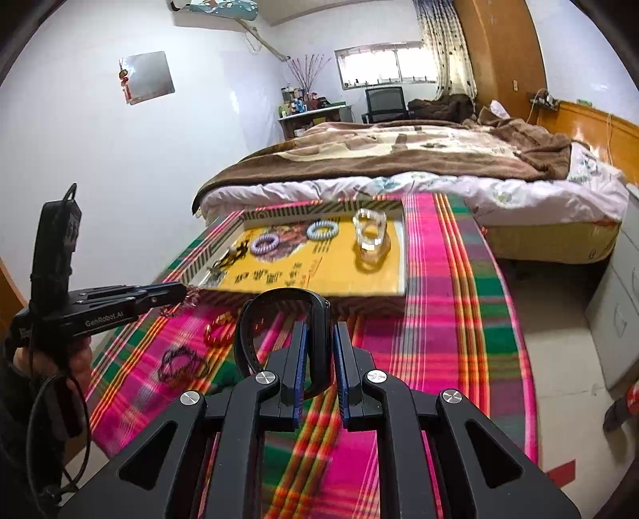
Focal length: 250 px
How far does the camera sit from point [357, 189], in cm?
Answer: 72.2 centimeters
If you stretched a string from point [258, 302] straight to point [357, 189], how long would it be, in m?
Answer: 0.653 meters
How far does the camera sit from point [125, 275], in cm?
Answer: 112.8 centimeters
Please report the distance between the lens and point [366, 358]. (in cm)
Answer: 8.9 centimeters
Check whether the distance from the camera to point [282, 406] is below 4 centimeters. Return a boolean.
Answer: false
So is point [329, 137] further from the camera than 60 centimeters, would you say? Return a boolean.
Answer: true
